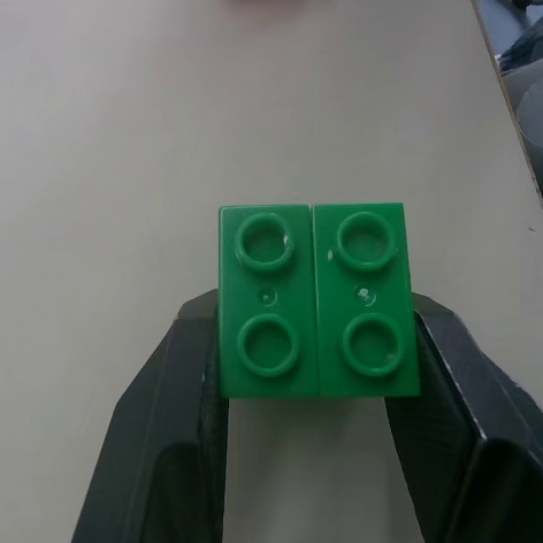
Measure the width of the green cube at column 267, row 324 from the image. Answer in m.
0.017 meters
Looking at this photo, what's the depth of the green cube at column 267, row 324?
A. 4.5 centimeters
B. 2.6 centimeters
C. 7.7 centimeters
C.
